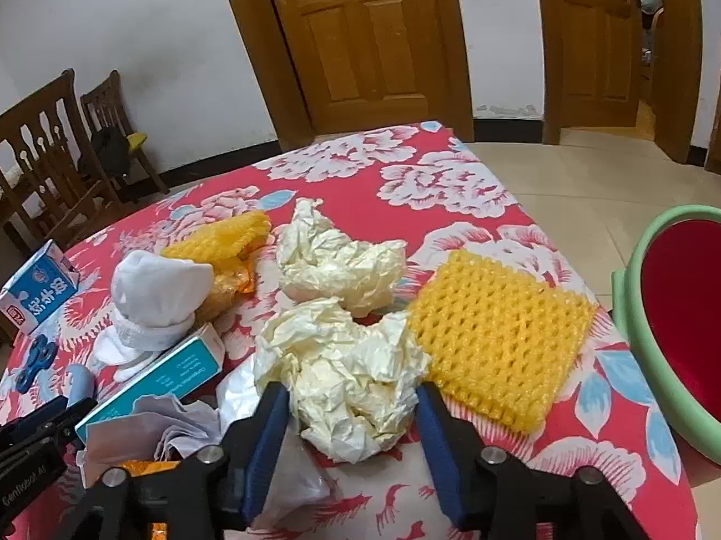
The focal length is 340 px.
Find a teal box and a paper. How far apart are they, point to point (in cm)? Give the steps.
Teal box: at (186, 366), depth ~ 13.9 cm
Paper: at (349, 376), depth ~ 11.5 cm
Difference in the image plane ~ 7.3 cm
Depth difference = 13.9 - 11.5 = 2.4 cm
Straight-line distance = sqrt(difference in the image plane**2 + depth difference**2) = sqrt(7.3**2 + 2.4**2) = 7.7 cm
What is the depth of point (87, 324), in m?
0.25
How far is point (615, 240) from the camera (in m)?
0.87
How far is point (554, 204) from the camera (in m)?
1.04
